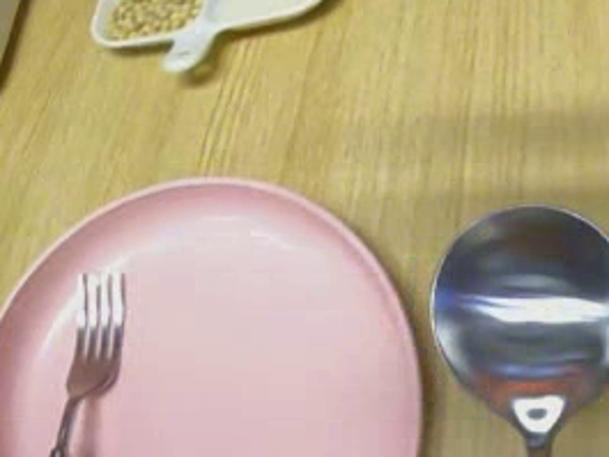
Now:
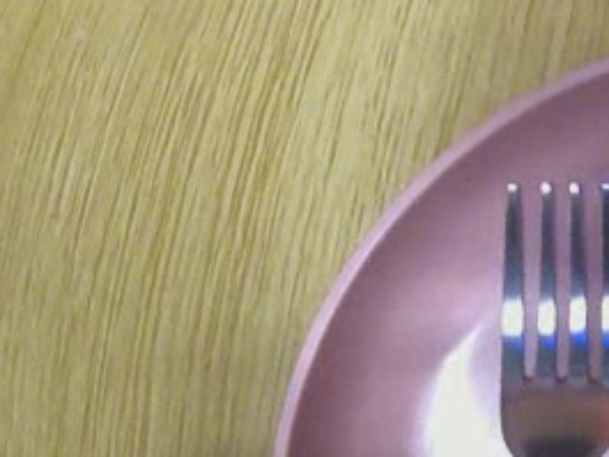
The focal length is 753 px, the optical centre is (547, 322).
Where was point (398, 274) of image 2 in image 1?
[25, 314]
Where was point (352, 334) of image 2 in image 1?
[7, 341]
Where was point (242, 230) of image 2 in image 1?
out of view
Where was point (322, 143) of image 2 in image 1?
[19, 268]
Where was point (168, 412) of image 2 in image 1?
out of view
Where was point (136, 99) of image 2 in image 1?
out of view
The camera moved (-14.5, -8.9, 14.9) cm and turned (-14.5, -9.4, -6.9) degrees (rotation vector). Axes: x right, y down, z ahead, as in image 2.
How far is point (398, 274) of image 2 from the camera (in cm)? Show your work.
Match in image 1: (25, 314)
Lens distortion: too large to triangulate
Depth by eye ≈ 14.2 cm
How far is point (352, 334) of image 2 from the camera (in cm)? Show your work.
Match in image 1: (7, 341)
Lens distortion: too large to triangulate
Depth by eye ≈ 14.0 cm
